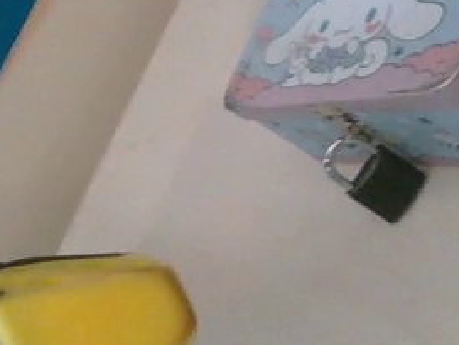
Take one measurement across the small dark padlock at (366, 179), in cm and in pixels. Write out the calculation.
Actual size ≈ 3.1 cm
Endpoints: (354, 199), (387, 148)
Size in pixels = √((387 − 354)² + (199 − 148)²) = 61 px
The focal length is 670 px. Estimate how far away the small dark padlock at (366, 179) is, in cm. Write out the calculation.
Distance = focal length × actual size / size in pixels = 670 × 3.1 / 61 = 34.0 cm
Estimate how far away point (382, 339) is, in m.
0.322
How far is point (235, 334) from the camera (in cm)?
41.6
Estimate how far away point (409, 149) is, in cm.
33.9
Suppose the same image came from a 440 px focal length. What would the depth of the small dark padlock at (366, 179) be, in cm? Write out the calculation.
Distance = focal length × actual size / size in pixels = 440 × 3.1 / 61 = 22.4 cm
